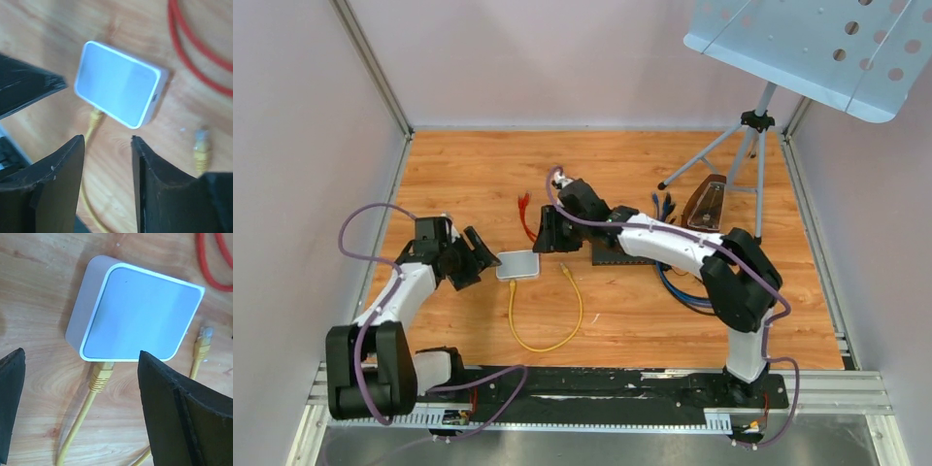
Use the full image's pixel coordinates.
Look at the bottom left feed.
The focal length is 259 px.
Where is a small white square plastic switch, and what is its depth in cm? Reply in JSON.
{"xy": [135, 313], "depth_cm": 18.1}
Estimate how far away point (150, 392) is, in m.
0.119
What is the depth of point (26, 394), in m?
0.192
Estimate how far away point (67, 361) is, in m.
0.199
